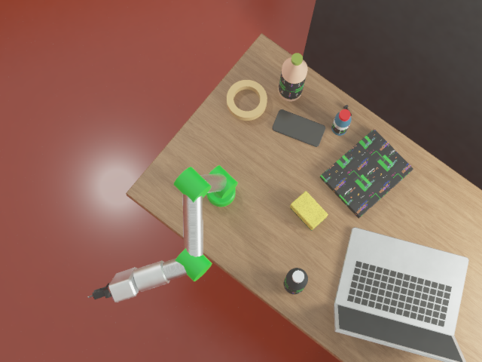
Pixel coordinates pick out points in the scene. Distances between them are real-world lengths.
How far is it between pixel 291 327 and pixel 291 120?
1.070 m

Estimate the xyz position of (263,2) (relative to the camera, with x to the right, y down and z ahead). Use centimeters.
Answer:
(9.7, -75.5, 348.1)

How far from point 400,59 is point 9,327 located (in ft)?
5.666

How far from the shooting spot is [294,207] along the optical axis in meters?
2.221

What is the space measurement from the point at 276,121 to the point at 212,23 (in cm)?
125.4

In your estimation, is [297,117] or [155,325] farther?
[155,325]

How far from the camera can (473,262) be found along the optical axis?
2230 millimetres

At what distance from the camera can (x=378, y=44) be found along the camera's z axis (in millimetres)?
2748

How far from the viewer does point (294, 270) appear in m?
2.114

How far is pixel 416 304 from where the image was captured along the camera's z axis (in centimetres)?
218.1

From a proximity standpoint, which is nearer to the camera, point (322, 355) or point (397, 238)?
point (397, 238)

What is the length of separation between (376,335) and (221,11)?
1869 mm

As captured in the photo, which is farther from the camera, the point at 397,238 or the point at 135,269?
the point at 397,238

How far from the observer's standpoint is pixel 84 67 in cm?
337.8

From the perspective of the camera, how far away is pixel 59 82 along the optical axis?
335.6 cm

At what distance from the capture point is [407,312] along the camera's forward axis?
2.174 m

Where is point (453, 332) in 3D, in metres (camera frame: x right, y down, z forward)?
(0.559, 0.400, 2.164)
